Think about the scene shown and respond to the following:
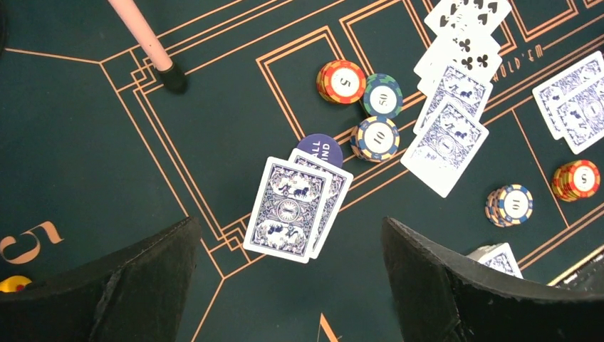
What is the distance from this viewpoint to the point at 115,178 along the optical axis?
26.4cm

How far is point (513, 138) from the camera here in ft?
1.078

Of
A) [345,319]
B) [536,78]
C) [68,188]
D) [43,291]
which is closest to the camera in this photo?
[43,291]

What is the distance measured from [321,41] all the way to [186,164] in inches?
6.78

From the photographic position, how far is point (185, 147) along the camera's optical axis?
0.273 m

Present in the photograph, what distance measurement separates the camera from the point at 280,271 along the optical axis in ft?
0.938

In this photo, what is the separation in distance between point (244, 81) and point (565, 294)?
27.0 cm

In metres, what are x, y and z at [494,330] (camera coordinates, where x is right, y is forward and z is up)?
(0.039, 0.063, -0.033)

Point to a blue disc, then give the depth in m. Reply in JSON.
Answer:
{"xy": [320, 147], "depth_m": 0.289}

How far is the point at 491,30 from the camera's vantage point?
0.324 m

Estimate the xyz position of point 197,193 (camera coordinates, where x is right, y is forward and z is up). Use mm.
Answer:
(-98, 275, -18)

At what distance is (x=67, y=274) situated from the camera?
0.270ft

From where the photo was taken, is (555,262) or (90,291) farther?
(555,262)

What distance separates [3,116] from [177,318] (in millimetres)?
259

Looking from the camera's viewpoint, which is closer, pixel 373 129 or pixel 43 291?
pixel 43 291

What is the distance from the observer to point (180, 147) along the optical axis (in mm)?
273

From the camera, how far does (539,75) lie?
1.098ft

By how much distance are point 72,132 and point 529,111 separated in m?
0.452
